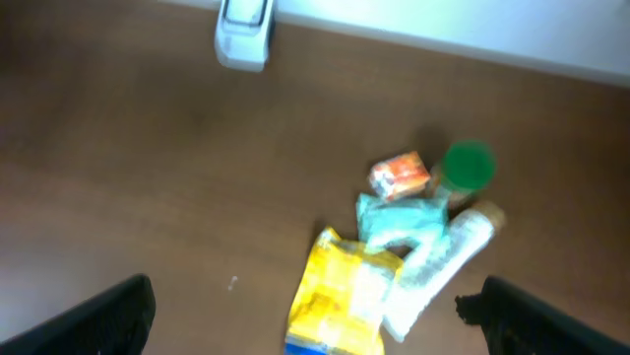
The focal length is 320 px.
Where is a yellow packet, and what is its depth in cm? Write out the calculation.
Location: (344, 295)
Endpoints: (297, 288), (378, 304)
Apparent size = √((378 − 297)² + (304 − 288)²) = 83 px
Physical size ≈ 11.1 cm
Distance = focal length × physical size ÷ apparent size = 320 × 11.1 ÷ 83 = 42.8 cm
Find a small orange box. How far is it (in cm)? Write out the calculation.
Location: (400, 175)
Endpoints: (371, 187), (424, 167)
Apparent size = √((424 − 371)² + (187 − 167)²) = 57 px
Physical size ≈ 8.6 cm
Distance = focal length × physical size ÷ apparent size = 320 × 8.6 ÷ 57 = 48.3 cm
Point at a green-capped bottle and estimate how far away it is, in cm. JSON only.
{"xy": [468, 165], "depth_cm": 42.6}
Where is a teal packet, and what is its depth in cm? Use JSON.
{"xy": [400, 219], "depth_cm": 44.3}
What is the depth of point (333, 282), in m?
0.433
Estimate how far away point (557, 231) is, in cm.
47.7
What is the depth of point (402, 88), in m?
0.580
